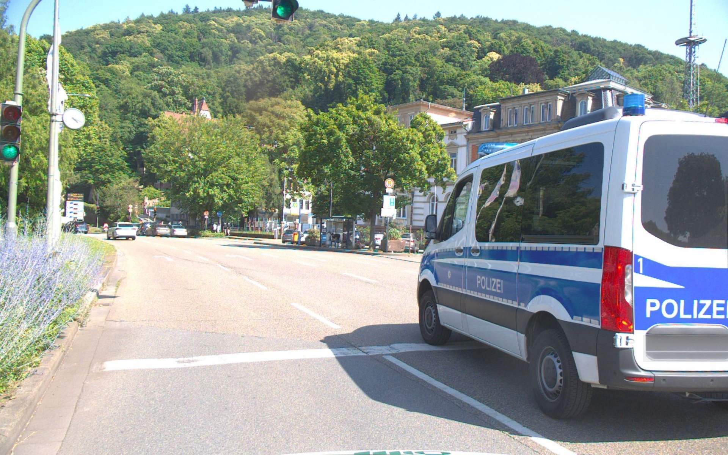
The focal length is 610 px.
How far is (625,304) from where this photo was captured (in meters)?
4.26

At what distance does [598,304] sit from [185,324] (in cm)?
686

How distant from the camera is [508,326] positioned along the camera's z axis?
5.83 meters

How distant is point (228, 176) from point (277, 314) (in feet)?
222

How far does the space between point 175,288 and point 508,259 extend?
1087 centimetres

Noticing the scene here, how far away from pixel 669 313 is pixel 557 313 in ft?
3.80

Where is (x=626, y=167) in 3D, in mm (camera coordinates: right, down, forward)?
(1806, -375, 4302)

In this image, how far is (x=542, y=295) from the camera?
209 inches

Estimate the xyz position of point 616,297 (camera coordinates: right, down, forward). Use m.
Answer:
(1.73, 0.49, 4.30)

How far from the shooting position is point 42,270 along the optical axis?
603 centimetres

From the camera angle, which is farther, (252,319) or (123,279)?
(123,279)

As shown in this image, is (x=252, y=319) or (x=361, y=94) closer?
(x=252, y=319)

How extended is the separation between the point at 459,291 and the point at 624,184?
3320 millimetres

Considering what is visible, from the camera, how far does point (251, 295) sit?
13383 millimetres

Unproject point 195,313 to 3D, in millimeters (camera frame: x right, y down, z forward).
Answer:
(-3049, 1484, 10704)

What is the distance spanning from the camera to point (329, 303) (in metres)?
12.2

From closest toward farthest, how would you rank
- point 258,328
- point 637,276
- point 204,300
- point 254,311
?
point 637,276 → point 258,328 → point 254,311 → point 204,300

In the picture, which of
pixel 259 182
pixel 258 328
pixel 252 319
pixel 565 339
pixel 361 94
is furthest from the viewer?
pixel 259 182

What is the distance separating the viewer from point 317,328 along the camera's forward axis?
9453 millimetres

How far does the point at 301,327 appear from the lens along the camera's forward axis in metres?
9.53

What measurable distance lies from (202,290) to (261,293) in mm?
1692

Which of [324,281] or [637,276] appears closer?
[637,276]

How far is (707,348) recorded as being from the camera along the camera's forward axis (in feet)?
13.8
